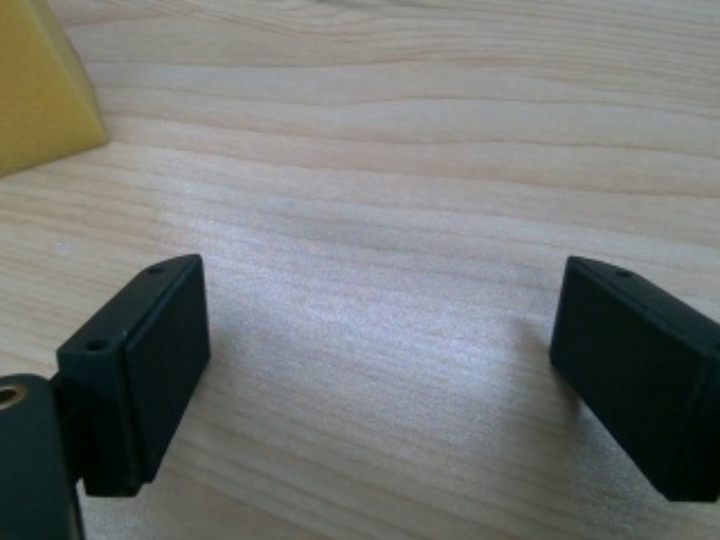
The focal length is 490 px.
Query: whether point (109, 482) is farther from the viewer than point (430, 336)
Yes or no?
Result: No.
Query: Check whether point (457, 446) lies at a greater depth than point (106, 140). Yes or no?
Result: No.
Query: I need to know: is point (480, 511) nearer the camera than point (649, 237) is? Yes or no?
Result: Yes.
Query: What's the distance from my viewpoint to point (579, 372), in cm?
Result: 8.5 cm.
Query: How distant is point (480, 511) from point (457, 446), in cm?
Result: 1.2 cm.
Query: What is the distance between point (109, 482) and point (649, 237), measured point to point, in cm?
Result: 12.2 cm.
